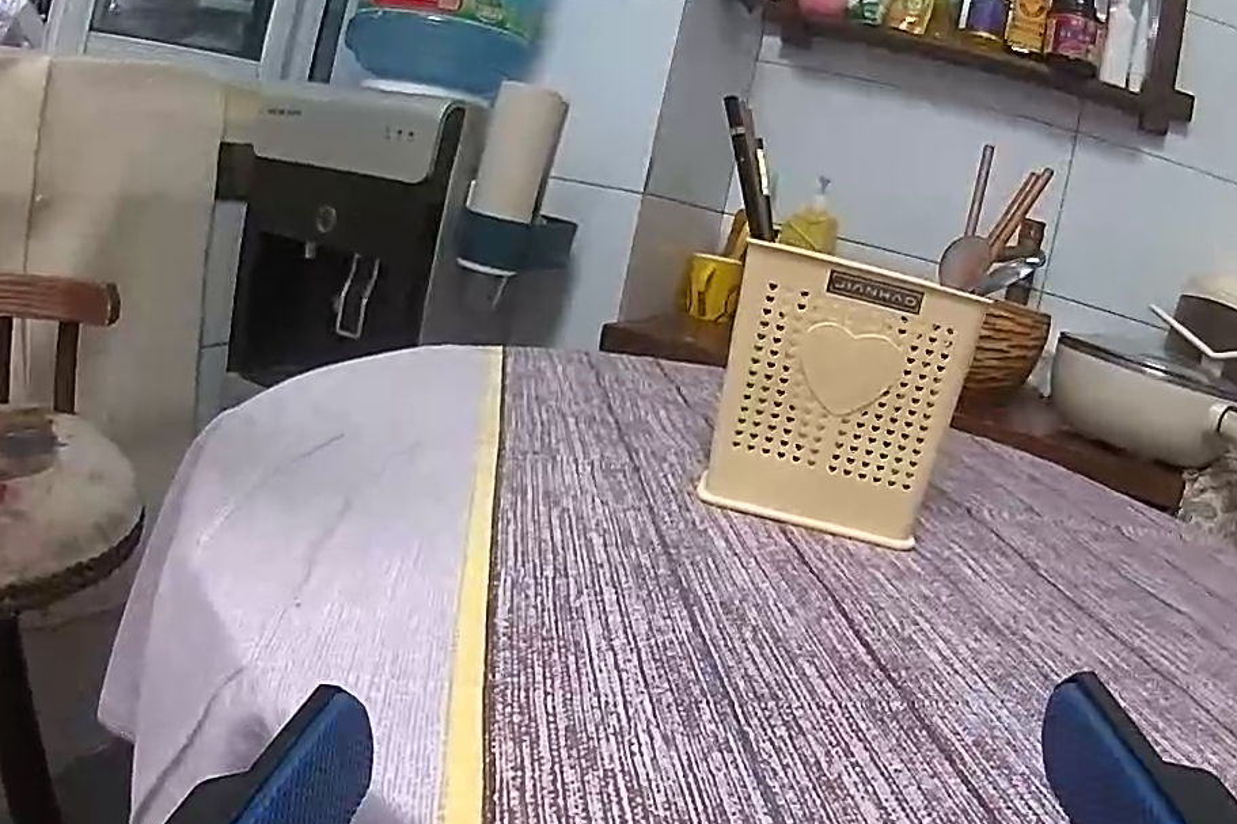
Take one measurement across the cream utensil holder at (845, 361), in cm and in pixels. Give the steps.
Actual span ~ 13.0 cm
Edges: (726, 369), (949, 422)
Apparent span = sqrt((949 - 726)**2 + (422 - 369)**2) = 229 px
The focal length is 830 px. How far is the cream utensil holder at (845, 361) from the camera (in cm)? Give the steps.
Distance = focal length * actual span / apparent span = 830 * 13.0 / 229 = 47.1 cm
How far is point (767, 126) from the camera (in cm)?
143.6
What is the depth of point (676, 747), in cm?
25.3
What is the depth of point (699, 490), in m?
0.492
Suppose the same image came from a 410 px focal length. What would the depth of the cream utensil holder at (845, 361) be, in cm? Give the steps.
Distance = focal length * actual span / apparent span = 410 * 13.0 / 229 = 23.3 cm
